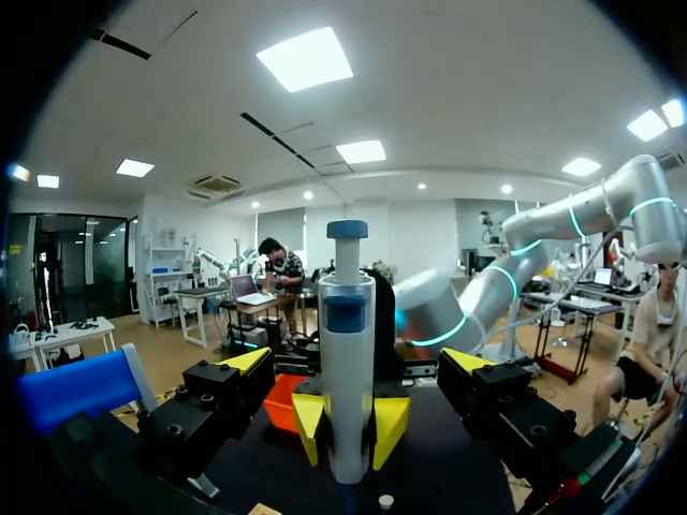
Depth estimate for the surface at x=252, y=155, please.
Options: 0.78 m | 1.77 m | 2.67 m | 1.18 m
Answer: 2.67 m
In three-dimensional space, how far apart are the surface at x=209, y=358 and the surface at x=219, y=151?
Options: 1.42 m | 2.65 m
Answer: 2.65 m
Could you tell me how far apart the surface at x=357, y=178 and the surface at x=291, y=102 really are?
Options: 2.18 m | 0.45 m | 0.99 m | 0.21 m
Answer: 2.18 m
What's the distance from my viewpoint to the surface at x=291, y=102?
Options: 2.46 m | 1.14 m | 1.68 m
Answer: 1.68 m
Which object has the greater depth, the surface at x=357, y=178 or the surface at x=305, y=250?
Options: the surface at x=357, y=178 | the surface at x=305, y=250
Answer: the surface at x=305, y=250
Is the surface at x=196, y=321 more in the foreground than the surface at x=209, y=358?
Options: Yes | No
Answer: No
